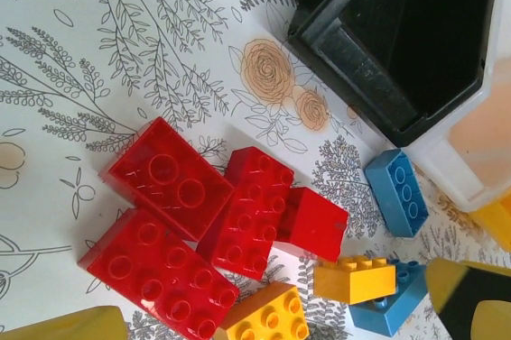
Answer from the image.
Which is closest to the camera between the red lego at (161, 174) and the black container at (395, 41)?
The red lego
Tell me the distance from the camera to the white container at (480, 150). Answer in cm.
33.9 centimetres
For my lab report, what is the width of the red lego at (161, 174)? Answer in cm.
3.2 centimetres
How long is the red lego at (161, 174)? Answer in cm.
4.7 centimetres
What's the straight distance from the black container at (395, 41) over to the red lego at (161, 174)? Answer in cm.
24.6 centimetres
